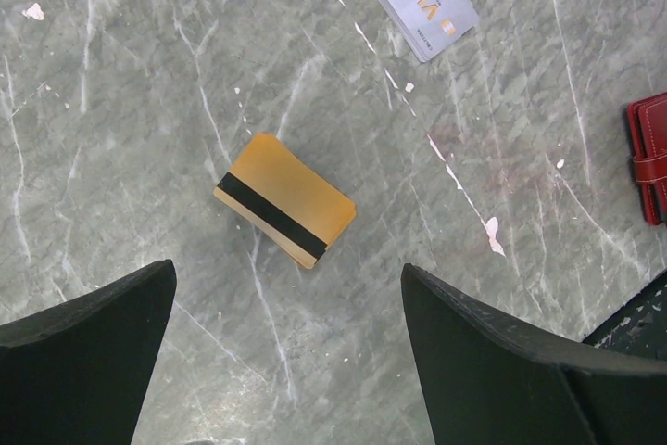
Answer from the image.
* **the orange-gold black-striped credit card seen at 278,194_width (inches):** 2
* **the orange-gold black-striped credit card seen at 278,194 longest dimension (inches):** 4
